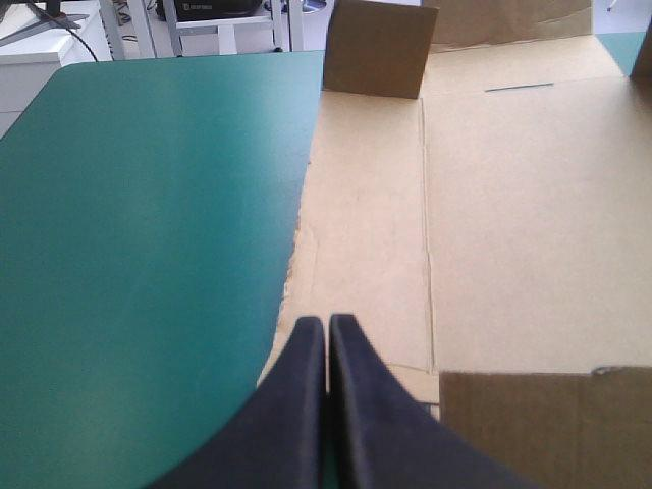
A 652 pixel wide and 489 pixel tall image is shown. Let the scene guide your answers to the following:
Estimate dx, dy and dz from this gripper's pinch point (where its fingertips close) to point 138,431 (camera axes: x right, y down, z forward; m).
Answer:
(-0.104, 0.087, 0.164)

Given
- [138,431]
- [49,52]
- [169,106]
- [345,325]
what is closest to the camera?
[345,325]

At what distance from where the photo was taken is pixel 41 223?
1.423 feet

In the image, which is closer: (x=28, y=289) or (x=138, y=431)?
(x=138, y=431)

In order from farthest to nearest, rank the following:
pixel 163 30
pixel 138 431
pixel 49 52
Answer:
pixel 163 30 → pixel 49 52 → pixel 138 431

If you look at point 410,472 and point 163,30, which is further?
point 163,30

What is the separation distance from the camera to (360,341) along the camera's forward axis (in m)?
0.100

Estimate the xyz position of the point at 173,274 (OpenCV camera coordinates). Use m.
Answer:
(-0.111, 0.042, 0.380)

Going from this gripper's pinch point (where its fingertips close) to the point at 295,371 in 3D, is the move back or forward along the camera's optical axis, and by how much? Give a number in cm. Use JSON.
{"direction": "back", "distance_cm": 3.1}

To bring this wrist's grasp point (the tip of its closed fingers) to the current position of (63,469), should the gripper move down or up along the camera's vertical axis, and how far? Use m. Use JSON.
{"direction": "down", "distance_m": 0.100}

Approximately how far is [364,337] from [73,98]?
2.102 feet

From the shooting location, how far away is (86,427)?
286 millimetres

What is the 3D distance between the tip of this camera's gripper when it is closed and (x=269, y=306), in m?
0.237

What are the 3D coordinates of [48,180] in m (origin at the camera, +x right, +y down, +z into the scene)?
(-0.261, -0.037, 0.485)

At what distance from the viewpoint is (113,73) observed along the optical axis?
0.690 meters

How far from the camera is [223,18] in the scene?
290.2 cm

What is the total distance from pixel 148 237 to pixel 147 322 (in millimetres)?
93

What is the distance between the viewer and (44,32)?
142.3cm

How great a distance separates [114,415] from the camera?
29.2 cm

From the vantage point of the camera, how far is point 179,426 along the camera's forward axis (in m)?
0.285

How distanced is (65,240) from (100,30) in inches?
57.44

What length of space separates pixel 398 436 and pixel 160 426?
25.4 centimetres

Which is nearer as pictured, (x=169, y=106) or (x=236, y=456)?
(x=236, y=456)

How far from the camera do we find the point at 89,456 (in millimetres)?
273

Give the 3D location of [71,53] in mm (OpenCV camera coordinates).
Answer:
(-687, -457, 1398)

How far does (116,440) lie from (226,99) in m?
0.434

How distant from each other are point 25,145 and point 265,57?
1.087 ft
